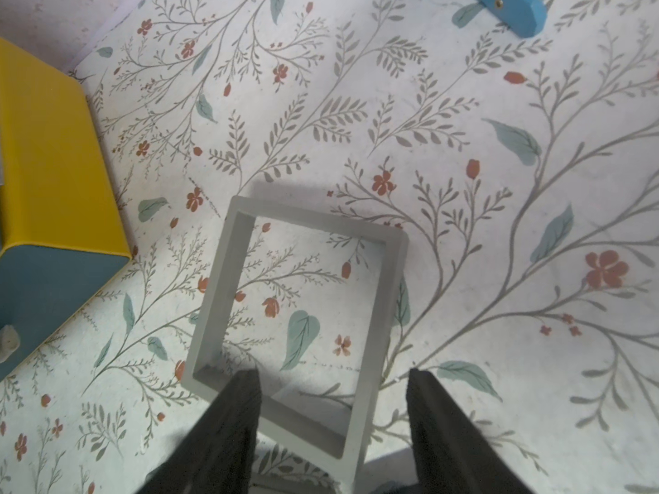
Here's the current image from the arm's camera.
### Estimate how far from the lens the grey box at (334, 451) is. I need it in millimetres. Just the number.
147

### Up or down relative to the camera picture to get the arm pointing at the grey box?
down

